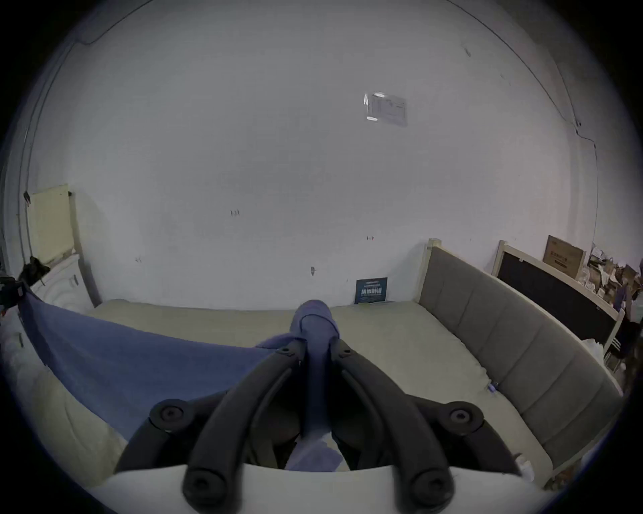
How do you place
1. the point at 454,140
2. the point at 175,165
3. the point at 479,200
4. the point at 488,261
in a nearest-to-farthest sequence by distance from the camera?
the point at 175,165 → the point at 454,140 → the point at 479,200 → the point at 488,261

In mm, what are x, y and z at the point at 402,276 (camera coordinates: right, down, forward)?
(444, 103, 978)

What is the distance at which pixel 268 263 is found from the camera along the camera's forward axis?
845 mm

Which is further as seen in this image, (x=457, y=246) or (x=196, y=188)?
(x=457, y=246)

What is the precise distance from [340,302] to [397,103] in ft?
3.43

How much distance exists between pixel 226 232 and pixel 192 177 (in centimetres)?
29.8

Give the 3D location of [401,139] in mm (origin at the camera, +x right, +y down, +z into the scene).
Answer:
(376, -554, 731)

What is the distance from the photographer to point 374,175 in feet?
2.56

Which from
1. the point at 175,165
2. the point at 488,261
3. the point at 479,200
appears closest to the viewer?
the point at 175,165

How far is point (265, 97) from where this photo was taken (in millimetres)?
591

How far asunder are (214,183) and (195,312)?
634 mm

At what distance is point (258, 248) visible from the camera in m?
0.82

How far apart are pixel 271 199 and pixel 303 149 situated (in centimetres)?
24.7

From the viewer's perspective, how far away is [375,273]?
0.95 m

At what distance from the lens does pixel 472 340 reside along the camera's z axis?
52.8cm

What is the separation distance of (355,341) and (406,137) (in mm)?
936

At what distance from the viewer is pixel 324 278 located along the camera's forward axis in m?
0.91

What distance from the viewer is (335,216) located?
820 millimetres

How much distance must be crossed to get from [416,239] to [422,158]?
42.2 cm

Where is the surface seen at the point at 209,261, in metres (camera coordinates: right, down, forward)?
(-0.525, 0.021, 0.797)

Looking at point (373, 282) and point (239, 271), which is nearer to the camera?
point (239, 271)

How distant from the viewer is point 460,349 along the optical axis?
540 millimetres
